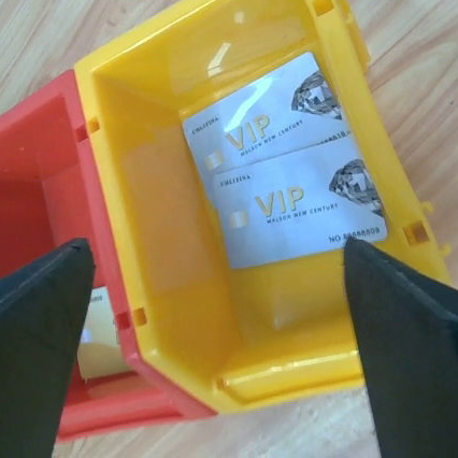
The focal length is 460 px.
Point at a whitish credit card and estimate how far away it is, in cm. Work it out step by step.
Pixel: (296, 200)
Edges: (287, 154), (310, 254)
Apparent size = sqrt((310 - 287)**2 + (254 - 154)**2) = 103 px
True size ~ 5.4 cm
Depth = focal length * true size / apparent size = 460 * 5.4 / 103 = 24.1 cm
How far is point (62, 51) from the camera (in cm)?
33.8
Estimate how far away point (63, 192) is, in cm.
32.0
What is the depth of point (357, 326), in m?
0.133
